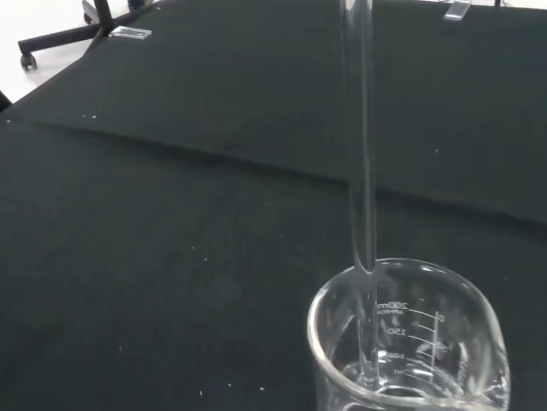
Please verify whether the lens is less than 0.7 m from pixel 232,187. Yes
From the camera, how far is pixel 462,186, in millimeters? 429 mm
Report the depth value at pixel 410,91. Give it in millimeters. 532 mm
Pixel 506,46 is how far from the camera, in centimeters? 57.7 cm
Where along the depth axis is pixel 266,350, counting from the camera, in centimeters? 33.8 cm
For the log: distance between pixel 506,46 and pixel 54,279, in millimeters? 437 mm
